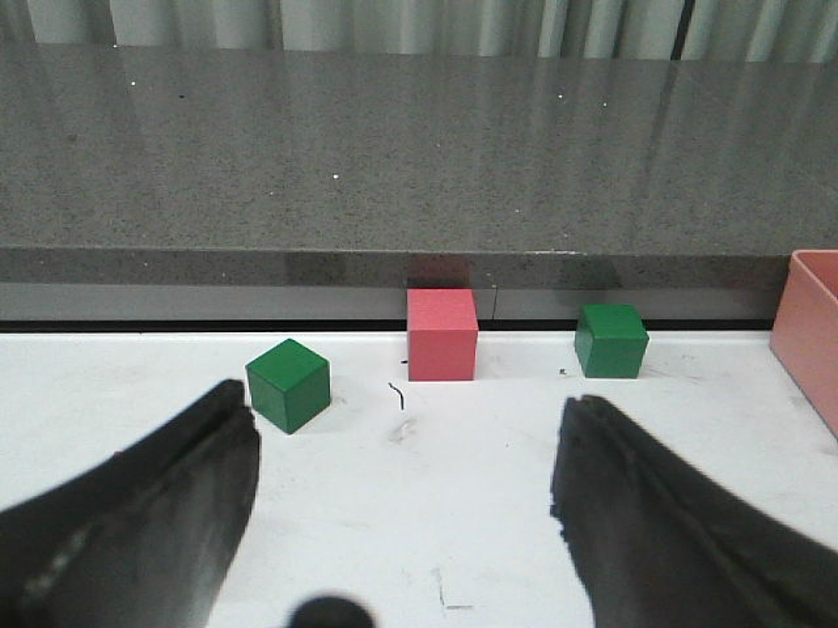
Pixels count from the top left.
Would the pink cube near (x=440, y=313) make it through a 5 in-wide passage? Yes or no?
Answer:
yes
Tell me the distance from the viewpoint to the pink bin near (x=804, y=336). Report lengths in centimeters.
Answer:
about 56.5 cm
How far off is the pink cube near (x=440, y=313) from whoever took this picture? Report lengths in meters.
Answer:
about 0.558 m
